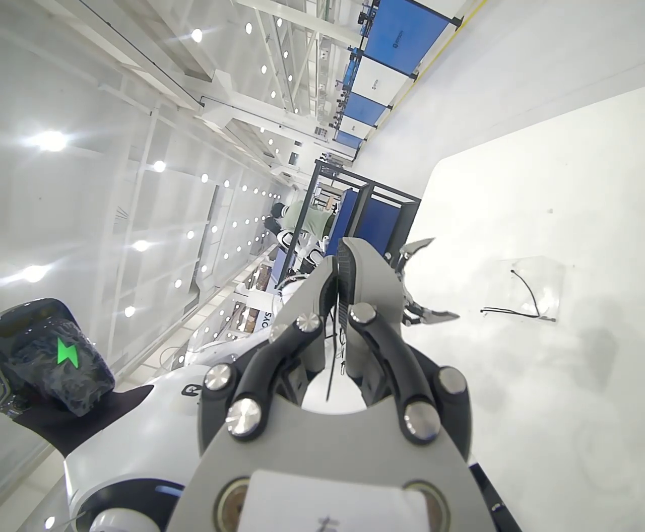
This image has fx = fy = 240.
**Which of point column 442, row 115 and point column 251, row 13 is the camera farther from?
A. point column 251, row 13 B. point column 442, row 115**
A

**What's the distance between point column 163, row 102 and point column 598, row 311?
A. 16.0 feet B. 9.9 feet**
A

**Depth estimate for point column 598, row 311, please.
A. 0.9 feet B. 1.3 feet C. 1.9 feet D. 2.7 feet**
A

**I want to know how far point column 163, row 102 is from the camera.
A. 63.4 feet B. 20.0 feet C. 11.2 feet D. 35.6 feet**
C

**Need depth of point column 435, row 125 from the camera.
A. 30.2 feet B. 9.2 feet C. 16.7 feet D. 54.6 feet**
B

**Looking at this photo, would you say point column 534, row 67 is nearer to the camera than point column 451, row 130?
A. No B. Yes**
B

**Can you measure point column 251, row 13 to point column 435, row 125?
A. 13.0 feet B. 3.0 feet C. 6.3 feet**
A

